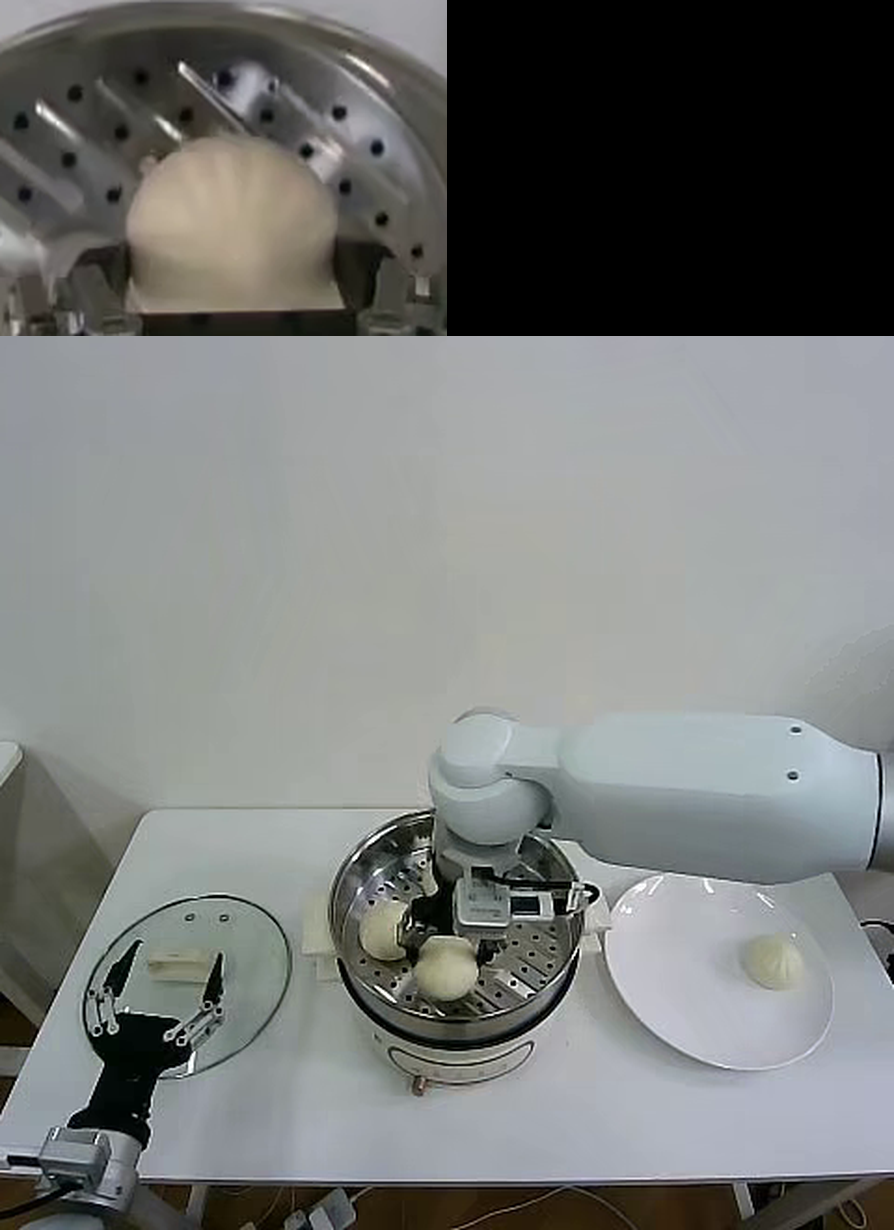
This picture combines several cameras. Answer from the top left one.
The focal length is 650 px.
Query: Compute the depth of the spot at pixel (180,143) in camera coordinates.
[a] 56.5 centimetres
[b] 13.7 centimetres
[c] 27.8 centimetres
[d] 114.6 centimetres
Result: [c] 27.8 centimetres
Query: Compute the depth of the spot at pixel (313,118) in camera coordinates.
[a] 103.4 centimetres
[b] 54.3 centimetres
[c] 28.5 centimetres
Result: [c] 28.5 centimetres
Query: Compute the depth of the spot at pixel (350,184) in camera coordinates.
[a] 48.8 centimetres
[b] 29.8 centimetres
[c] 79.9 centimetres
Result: [b] 29.8 centimetres
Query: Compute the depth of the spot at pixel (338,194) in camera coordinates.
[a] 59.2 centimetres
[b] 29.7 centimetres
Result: [b] 29.7 centimetres
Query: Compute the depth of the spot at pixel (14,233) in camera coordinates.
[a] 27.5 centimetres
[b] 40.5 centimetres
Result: [a] 27.5 centimetres
